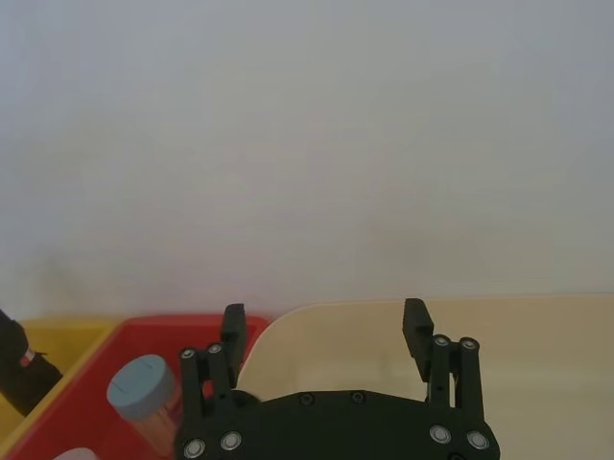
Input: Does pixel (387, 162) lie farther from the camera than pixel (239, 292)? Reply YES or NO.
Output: NO
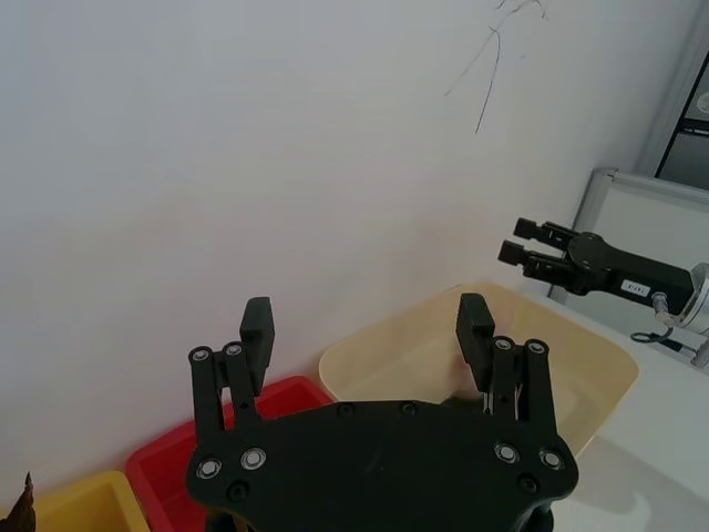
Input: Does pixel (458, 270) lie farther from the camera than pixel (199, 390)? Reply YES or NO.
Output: YES
